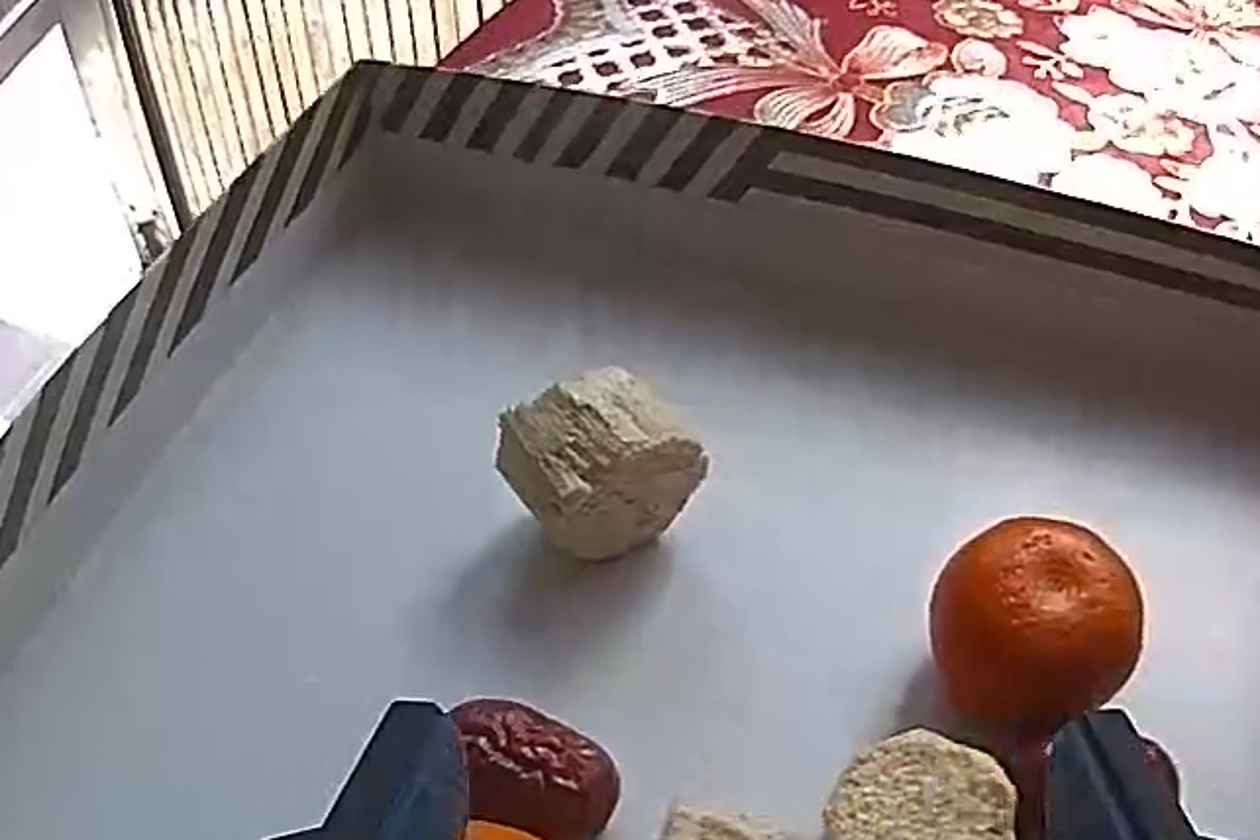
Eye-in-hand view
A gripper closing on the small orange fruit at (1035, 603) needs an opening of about 3.3 centimeters.
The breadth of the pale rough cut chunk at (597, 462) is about 2.8 centimeters.
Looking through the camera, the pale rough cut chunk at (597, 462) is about 19.0 centimeters away.
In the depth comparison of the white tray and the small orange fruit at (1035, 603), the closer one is the small orange fruit.
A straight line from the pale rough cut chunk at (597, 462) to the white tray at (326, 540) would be 5.8 centimeters long.
